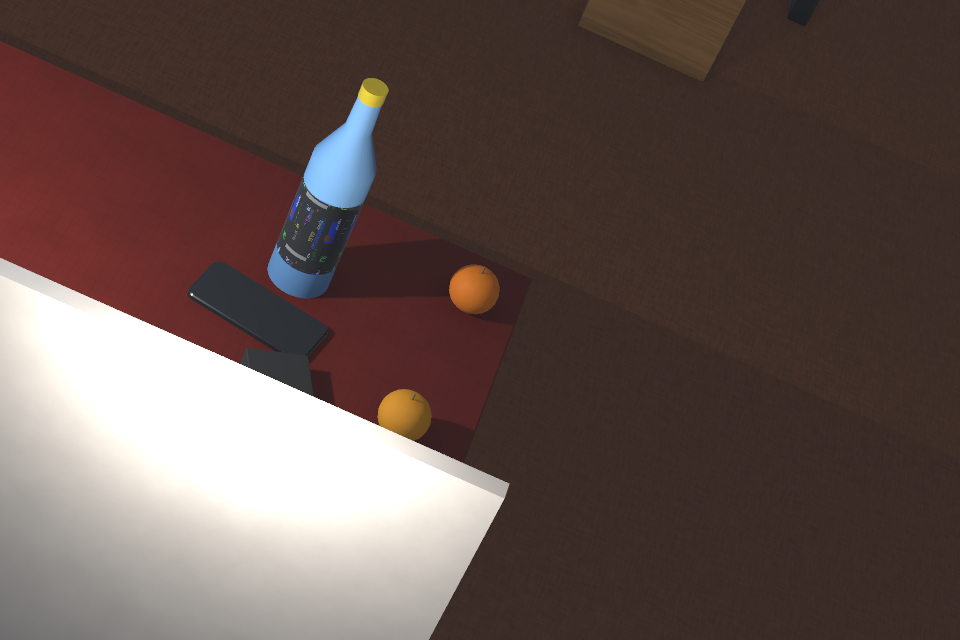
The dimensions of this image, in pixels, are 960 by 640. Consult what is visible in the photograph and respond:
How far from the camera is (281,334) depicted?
2.808m

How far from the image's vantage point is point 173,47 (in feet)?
14.121

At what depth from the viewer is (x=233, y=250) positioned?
9.487 ft

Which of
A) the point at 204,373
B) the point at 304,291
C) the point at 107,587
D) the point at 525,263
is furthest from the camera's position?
the point at 525,263

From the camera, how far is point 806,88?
489.8cm

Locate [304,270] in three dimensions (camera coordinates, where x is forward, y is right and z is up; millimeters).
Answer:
(2843, -204, 58)

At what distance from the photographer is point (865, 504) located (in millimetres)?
4086

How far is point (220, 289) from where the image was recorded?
2826 millimetres

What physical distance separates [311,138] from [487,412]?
0.648m

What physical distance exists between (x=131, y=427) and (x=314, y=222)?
0.618m

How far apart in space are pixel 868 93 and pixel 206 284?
2.444 meters

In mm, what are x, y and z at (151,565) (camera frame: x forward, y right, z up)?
(2337, -315, -235)

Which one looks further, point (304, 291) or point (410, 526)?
point (304, 291)

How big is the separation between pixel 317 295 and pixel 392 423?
0.231 meters

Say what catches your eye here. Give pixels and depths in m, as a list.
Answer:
- bottle (328, 200): 2.770 m

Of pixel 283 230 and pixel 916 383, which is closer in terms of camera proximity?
pixel 283 230

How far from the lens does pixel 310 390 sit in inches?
107.83

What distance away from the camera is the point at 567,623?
3669 mm
